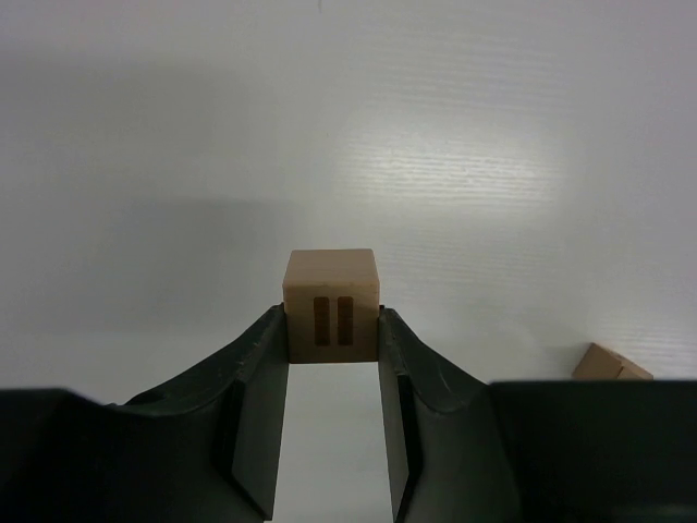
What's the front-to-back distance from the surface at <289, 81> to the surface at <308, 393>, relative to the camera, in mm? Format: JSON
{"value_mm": 51}
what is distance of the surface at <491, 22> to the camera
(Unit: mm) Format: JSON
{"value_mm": 241}
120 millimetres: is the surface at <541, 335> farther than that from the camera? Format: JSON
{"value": true}
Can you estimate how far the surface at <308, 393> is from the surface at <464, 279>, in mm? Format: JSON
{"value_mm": 129}
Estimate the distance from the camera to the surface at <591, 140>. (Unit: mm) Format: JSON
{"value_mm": 266}
